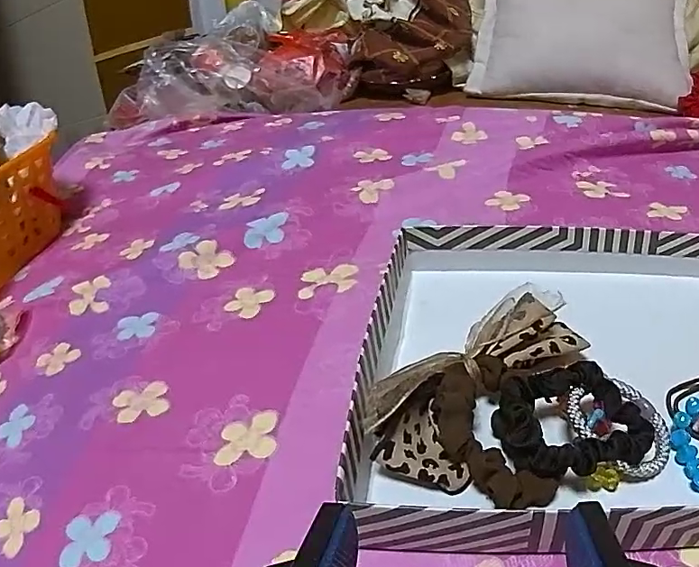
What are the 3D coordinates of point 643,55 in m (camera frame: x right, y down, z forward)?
(0.489, -0.428, 0.825)

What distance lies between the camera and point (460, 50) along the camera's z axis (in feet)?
3.074

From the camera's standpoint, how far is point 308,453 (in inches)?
10.89

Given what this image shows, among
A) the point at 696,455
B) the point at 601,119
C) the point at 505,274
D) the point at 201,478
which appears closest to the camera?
the point at 696,455

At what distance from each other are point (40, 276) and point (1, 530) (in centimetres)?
32.3

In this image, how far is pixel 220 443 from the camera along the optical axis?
11.52 inches

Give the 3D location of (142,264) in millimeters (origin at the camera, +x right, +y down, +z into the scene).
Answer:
(-178, -21, 456)

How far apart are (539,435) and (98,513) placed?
0.235 m

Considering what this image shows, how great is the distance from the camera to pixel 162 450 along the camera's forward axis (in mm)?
296

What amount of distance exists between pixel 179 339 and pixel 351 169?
28.8 cm

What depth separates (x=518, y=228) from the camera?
36.6 cm

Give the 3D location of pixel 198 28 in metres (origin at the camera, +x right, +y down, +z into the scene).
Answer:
(-0.402, -0.647, 1.266)

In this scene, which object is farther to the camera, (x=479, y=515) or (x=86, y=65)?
(x=86, y=65)

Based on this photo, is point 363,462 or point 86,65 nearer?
point 363,462

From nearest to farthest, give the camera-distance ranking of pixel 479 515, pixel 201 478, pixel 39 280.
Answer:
1. pixel 479 515
2. pixel 201 478
3. pixel 39 280

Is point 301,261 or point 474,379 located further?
point 301,261

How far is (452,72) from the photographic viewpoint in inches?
37.34

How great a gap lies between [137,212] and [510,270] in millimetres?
424

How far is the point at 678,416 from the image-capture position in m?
0.234

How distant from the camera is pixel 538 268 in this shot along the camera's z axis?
0.374 metres

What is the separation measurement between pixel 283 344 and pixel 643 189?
37.5 cm

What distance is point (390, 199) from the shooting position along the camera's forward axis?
49.4 centimetres

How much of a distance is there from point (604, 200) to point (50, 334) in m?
0.503
